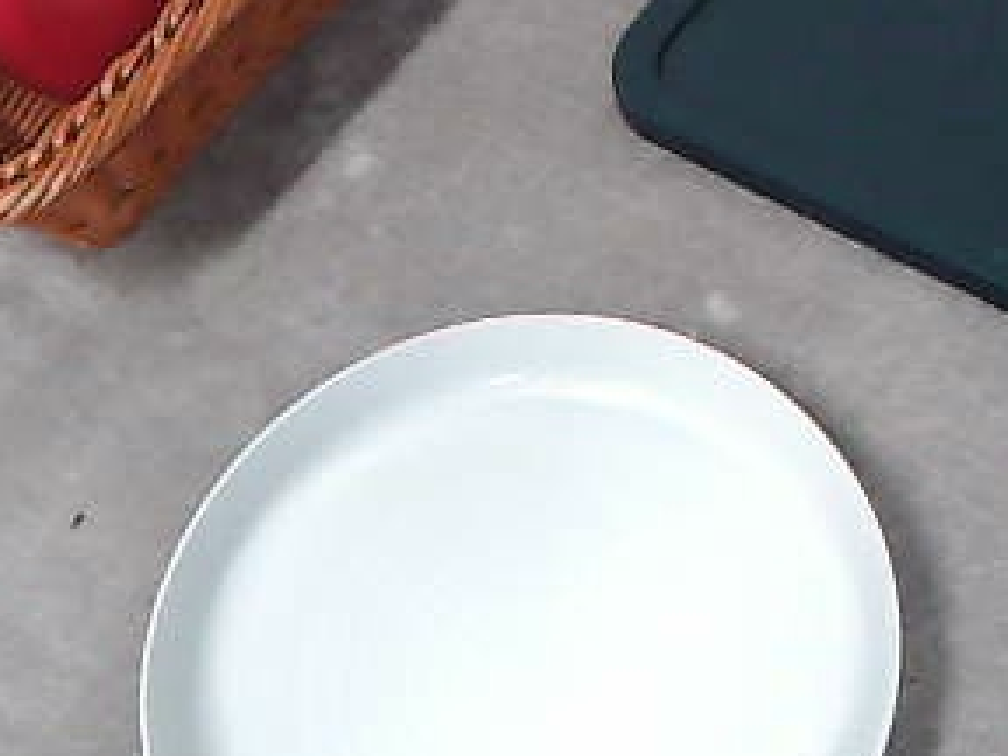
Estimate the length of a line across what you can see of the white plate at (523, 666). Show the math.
Actual size ≈ 18.5 cm
Opposite edges: (141, 677), (901, 677)
Size in pixels = 901 - 141 = 760 px
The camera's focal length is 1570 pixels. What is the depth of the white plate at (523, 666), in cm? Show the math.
Distance = focal length × actual size / size in pixels = 1570 × 18.5 / 760 = 38.2 cm
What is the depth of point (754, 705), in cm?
36.7
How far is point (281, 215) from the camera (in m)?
0.478
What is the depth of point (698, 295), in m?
0.421
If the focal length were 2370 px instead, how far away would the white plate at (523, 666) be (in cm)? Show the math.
Distance = focal length × actual size / size in pixels = 2370 × 18.5 / 760 = 57.7 cm
